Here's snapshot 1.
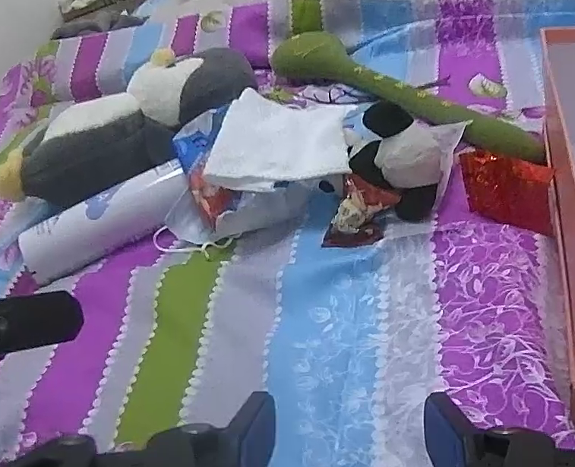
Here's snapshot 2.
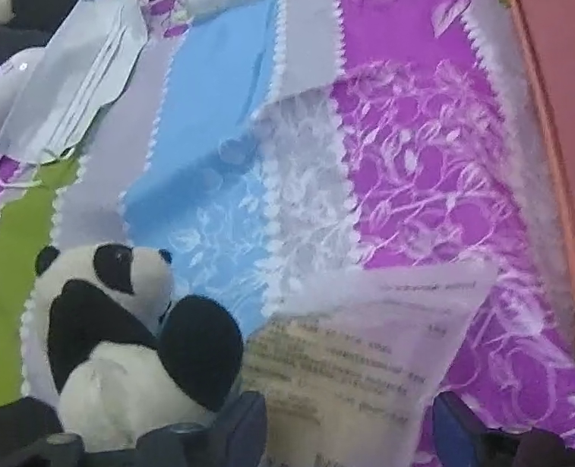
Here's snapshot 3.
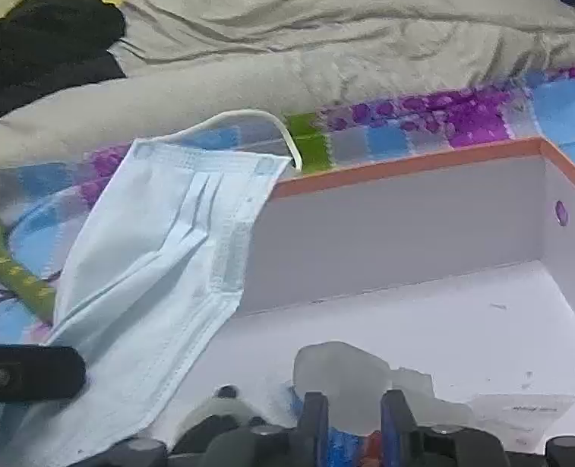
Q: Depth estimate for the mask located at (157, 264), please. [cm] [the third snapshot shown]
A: 22.7
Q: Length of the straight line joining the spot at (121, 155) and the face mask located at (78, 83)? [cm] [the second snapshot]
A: 12.1
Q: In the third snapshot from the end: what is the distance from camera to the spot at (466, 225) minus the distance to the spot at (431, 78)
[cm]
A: -22.2
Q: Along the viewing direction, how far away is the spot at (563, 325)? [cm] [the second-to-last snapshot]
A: 15.9
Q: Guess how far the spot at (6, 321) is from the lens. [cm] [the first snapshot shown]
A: 16.4
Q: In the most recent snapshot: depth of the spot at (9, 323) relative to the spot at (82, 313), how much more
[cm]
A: 32.9
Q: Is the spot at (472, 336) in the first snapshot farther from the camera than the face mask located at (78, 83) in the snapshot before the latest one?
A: no
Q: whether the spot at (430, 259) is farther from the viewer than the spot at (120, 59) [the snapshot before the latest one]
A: no
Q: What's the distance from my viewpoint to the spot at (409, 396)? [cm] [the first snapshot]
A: 31.6
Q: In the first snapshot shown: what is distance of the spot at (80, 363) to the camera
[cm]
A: 42.3
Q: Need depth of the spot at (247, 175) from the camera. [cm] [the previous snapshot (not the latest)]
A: 27.5
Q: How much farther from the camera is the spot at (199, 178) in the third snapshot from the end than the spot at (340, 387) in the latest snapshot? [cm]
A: 37.7
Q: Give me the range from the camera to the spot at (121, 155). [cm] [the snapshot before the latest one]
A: 32.5
